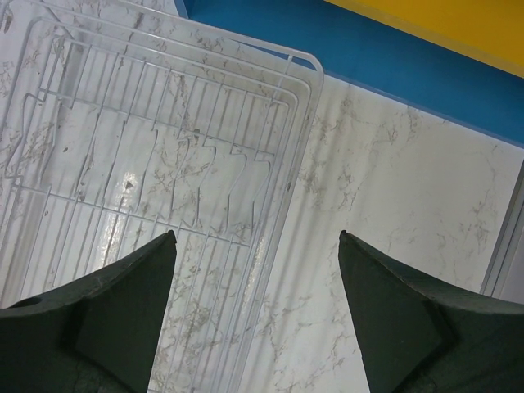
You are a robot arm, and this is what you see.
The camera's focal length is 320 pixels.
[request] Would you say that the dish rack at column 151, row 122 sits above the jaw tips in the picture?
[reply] yes
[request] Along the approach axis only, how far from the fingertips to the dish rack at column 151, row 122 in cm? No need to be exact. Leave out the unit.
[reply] 23
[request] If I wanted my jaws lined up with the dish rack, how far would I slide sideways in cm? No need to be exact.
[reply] 13 left
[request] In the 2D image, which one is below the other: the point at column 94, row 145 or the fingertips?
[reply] the fingertips
